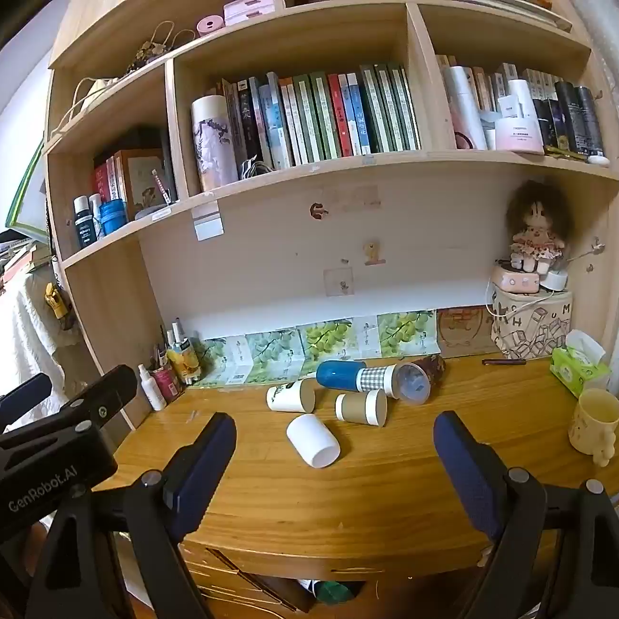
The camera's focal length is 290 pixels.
Operator: Am I right that the plain white cup at (314,441) is wider than 0.1 metres?
1: Yes
2: No
Robot: 2
Operator: Please determine how far apart the blue cylinder at (340,374) and the green tissue pack at (578,364) are.
1: 0.834 metres
2: 0.522 metres
Robot: 2
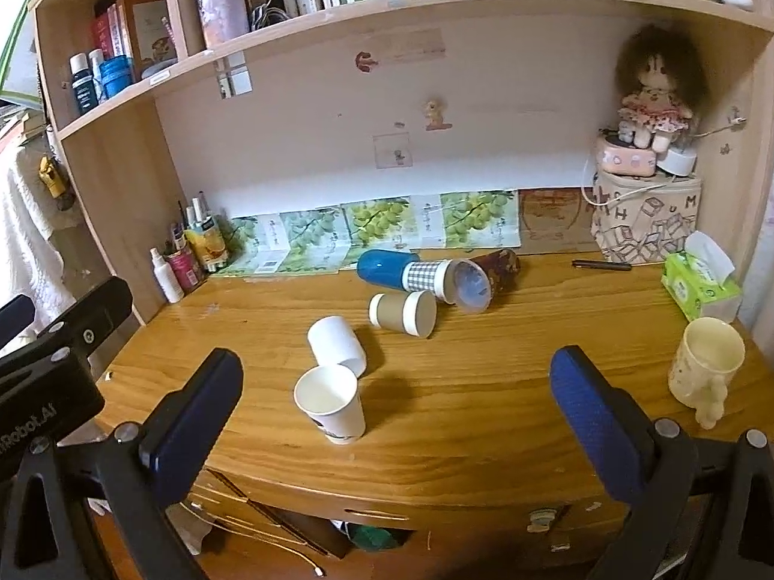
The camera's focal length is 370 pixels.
Operator: Am I right that the brown cup at (403,313) is wider than 0.13 metres?
1: Yes
2: No
Robot: 2
Operator: Please determine how far apart the brown cup at (403,313) and the white cup at (335,343) are.
1: 0.023 metres
2: 0.049 metres
3: 0.219 metres
4: 0.104 metres
Robot: 4
